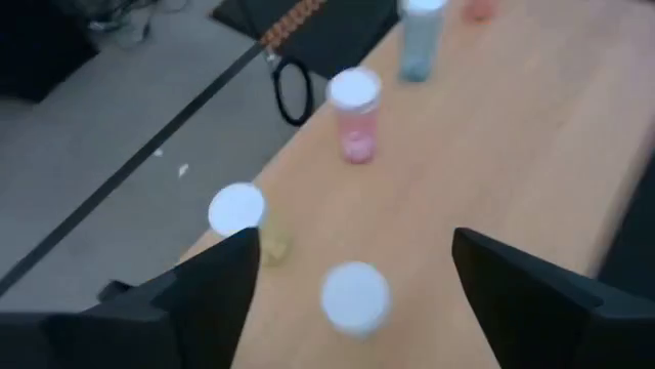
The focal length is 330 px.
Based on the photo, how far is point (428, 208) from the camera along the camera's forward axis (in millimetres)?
207

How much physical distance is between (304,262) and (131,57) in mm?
2150

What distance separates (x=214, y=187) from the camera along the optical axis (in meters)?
1.41

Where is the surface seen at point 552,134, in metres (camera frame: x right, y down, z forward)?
(0.148, -0.036, 0.220)

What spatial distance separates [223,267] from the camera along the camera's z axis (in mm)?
78

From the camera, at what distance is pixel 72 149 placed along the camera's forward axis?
162.4 centimetres

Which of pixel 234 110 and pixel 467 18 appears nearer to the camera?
pixel 467 18

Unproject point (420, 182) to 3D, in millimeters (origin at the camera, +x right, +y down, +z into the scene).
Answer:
(59, -3, 216)

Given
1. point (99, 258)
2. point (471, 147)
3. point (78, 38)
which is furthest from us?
point (78, 38)

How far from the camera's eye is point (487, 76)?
0.811 feet

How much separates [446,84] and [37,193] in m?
1.94

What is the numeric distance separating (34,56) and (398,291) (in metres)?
2.30

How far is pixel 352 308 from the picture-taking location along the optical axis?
127 mm

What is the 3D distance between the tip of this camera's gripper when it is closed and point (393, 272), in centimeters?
9.2

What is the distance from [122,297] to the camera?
0.06m

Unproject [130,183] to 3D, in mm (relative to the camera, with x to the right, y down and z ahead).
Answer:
(-900, -18, 1482)

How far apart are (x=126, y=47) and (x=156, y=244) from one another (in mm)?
1290

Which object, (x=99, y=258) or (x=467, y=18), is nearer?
(x=467, y=18)

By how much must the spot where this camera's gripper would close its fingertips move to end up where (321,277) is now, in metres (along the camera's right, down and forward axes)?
(-0.015, 0.034, 0.087)

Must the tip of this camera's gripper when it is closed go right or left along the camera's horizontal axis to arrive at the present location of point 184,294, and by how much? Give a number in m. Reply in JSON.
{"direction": "left", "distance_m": 0.038}

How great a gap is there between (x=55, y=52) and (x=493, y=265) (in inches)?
93.74

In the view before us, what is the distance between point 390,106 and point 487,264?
0.17m

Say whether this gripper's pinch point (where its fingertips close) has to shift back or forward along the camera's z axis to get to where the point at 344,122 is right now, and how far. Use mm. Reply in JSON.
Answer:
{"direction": "forward", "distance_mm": 76}

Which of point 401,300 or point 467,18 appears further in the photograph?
point 467,18

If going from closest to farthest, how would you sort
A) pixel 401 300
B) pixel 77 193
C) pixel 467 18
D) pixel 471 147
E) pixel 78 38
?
1. pixel 401 300
2. pixel 471 147
3. pixel 467 18
4. pixel 77 193
5. pixel 78 38

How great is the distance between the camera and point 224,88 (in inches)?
65.55

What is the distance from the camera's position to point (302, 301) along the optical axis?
0.19m
